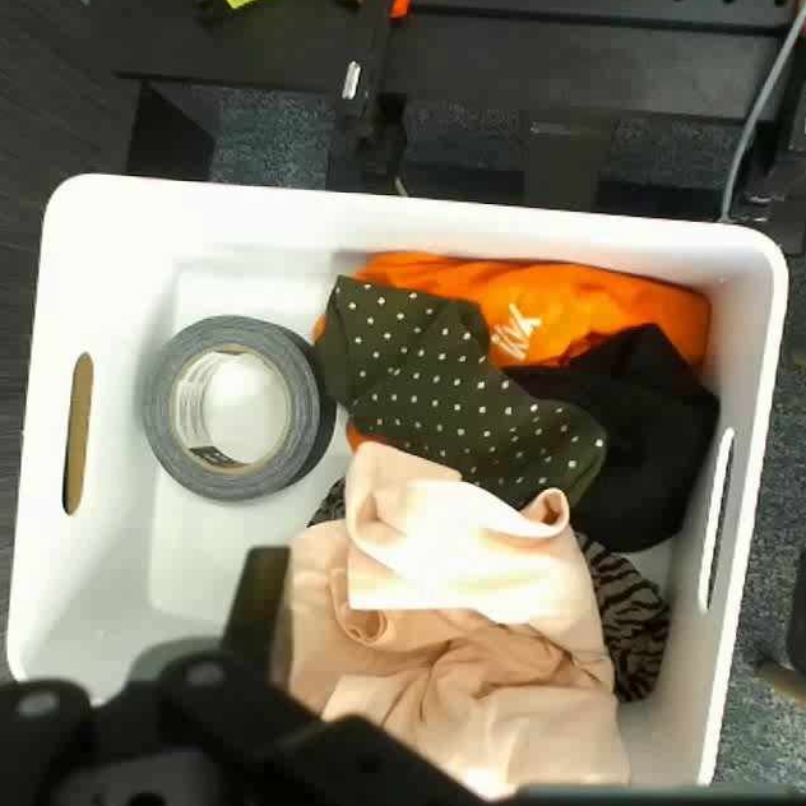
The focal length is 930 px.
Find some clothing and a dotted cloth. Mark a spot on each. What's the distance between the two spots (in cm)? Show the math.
Clothing: pixel (629, 380), depth ≈ 53.6 cm
Dotted cloth: pixel (413, 380), depth ≈ 56.3 cm
Gap across the image ≈ 12.2 cm
Depth gap = 56.3 − 53.6 = 2.7 cm
Total distance = √(gap across the image² + depth gap²) = √(12.2² + 2.7²) = 12.5 cm
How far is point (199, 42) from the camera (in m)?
0.549
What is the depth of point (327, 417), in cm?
62.7
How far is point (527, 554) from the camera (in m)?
0.524
